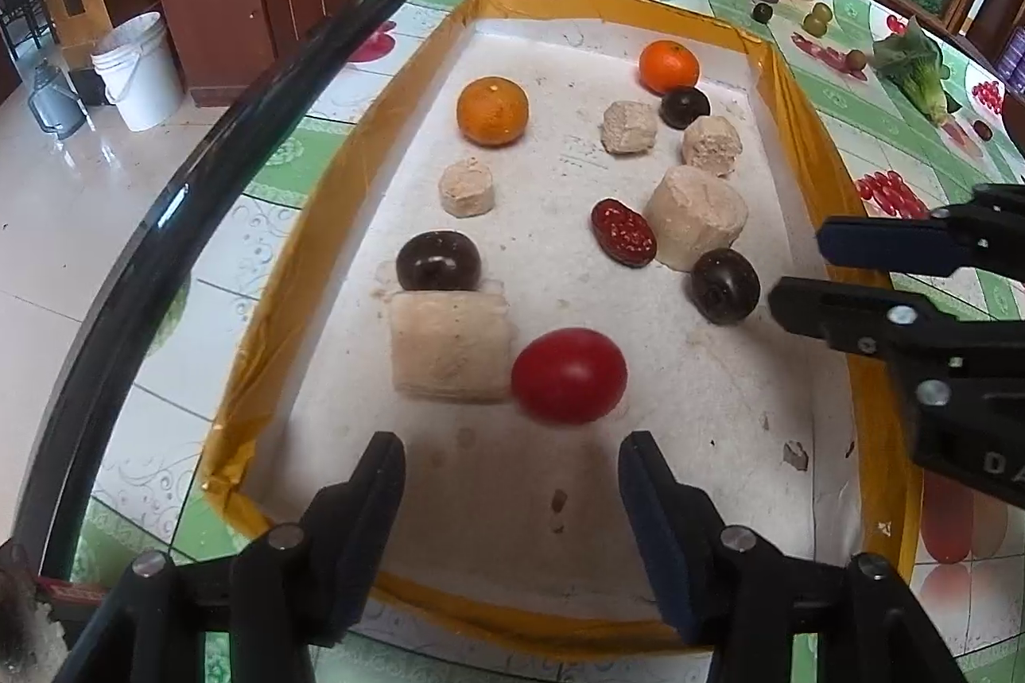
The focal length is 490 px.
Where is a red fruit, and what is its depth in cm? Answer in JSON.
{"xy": [572, 376], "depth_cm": 13.0}
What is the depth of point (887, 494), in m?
0.101
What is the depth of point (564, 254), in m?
0.184
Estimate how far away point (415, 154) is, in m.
0.205
